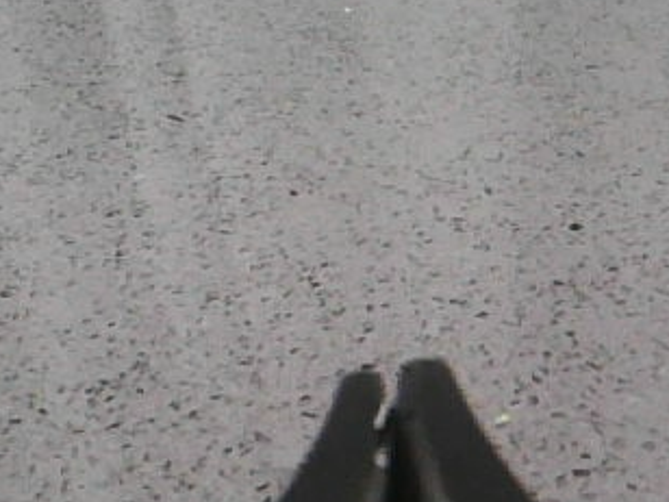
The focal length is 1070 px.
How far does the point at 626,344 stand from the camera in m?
0.23

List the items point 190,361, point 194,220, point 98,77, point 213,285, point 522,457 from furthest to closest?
point 98,77
point 194,220
point 213,285
point 190,361
point 522,457

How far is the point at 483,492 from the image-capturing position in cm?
8.7

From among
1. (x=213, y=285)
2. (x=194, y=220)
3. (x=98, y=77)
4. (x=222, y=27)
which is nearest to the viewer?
(x=213, y=285)

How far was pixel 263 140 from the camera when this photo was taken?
31.0cm

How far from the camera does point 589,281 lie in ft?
0.82

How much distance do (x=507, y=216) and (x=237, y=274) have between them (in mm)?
71

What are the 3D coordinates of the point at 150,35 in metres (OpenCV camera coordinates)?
(-0.064, -0.075, 0.374)

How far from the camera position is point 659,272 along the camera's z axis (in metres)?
0.25

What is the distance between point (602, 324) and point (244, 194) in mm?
102

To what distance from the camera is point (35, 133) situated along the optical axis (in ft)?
1.04

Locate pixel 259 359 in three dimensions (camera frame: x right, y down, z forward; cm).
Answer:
(-1.6, 2.3, 23.2)

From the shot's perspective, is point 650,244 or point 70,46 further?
point 70,46

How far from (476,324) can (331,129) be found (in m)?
0.10

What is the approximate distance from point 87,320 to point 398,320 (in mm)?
69

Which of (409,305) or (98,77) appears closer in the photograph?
(409,305)

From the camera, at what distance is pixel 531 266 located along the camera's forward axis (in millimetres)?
256

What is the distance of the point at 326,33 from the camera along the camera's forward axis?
372 millimetres

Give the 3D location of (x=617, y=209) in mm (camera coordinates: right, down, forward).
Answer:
(74, -11, 274)

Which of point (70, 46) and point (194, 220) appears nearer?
point (194, 220)

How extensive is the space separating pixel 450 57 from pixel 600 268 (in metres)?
0.12

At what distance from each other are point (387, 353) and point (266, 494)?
45 millimetres

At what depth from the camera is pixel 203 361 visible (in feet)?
0.76
